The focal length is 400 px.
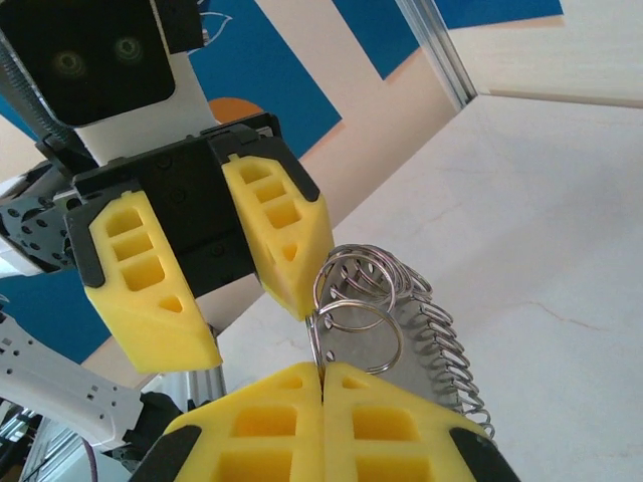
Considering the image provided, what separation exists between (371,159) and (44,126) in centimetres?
67.2

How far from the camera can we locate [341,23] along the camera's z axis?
0.704 m

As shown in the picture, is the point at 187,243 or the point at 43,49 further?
the point at 187,243

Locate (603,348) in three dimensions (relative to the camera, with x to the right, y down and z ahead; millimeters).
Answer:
(256, 98, 353)

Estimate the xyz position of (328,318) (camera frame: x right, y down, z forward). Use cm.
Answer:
(0.3, 2.4, 12.3)

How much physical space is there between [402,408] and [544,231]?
48.0 cm

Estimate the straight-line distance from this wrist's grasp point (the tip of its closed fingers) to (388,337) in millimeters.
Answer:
50

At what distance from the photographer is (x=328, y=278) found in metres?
0.125

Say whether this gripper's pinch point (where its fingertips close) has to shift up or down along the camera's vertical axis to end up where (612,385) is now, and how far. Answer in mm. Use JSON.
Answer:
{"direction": "down", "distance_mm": 89}

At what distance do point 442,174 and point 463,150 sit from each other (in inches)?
2.32

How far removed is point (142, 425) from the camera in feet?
1.595

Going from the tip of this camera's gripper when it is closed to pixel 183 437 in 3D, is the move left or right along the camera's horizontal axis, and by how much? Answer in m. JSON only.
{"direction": "left", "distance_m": 0.022}

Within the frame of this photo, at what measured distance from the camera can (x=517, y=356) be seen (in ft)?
1.298

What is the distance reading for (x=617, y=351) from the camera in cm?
34.5

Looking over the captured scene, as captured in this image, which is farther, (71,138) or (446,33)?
(446,33)

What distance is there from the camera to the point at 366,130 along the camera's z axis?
796 mm

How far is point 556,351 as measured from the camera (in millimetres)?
376

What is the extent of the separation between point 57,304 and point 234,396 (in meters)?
0.812

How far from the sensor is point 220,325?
84.8cm

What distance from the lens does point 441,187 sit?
2.153 feet

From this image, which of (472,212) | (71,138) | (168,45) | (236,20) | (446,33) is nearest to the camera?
(168,45)

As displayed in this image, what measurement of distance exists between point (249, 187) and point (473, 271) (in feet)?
1.407

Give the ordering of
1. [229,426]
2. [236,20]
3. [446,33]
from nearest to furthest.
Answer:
[229,426], [236,20], [446,33]

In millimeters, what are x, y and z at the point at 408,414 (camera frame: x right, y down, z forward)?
(16, 31, 69)

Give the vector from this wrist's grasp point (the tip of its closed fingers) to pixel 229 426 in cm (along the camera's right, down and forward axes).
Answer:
(-1.6, -0.3, -2.9)

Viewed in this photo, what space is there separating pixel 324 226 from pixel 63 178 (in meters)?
0.202

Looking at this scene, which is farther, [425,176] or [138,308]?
[425,176]
